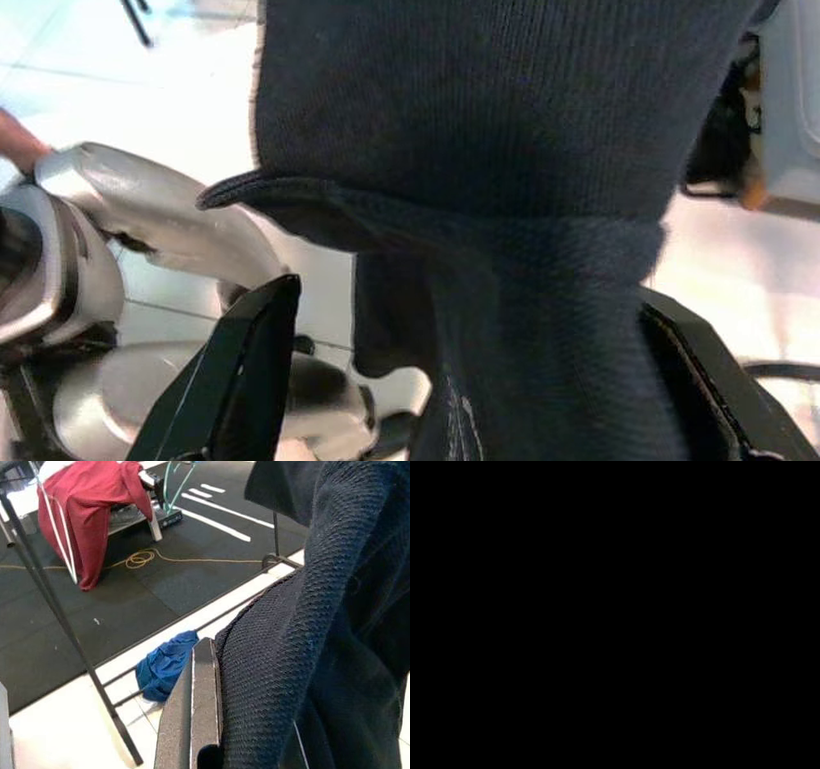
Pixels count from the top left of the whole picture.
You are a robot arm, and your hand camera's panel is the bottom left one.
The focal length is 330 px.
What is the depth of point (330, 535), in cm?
6.3
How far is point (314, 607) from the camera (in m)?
0.061
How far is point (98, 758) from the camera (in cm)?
103.4
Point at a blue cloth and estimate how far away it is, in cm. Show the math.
Pixel: (165, 668)
Edges: (143, 697), (178, 634)
Apparent size = √((178 - 143)² + (697 - 634)²) = 72 px
True size ≈ 25.2 cm
Depth = focal length × true size / apparent size = 330 × 25.2 / 72 = 115.5 cm
